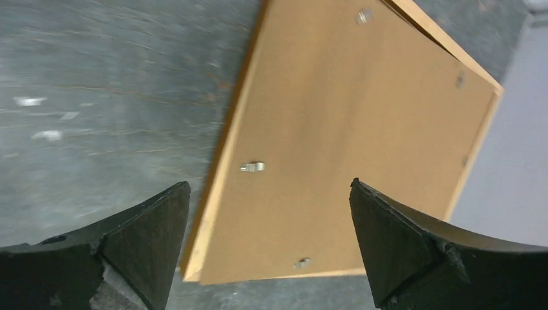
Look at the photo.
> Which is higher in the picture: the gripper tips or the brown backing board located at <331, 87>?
the brown backing board located at <331, 87>
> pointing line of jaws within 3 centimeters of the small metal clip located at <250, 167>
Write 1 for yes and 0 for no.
0
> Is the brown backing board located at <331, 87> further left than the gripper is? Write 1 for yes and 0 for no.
0
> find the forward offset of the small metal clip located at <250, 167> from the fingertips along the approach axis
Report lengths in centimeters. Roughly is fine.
7 centimeters
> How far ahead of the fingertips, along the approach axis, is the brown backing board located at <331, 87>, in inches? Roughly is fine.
6 inches
